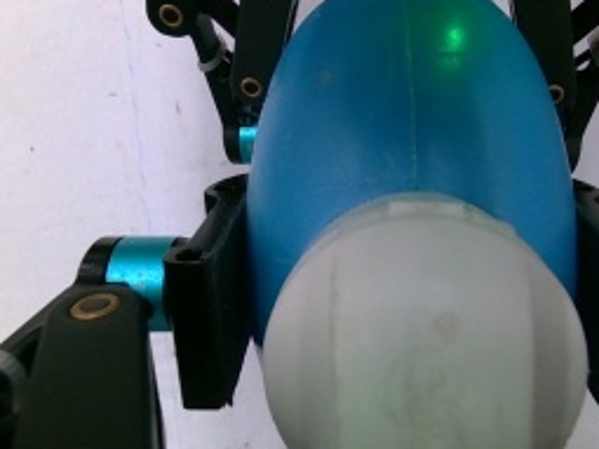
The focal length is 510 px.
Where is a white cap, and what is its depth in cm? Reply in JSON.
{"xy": [426, 358], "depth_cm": 5.7}
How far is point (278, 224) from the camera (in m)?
0.08
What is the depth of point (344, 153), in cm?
7.6
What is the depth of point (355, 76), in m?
0.08
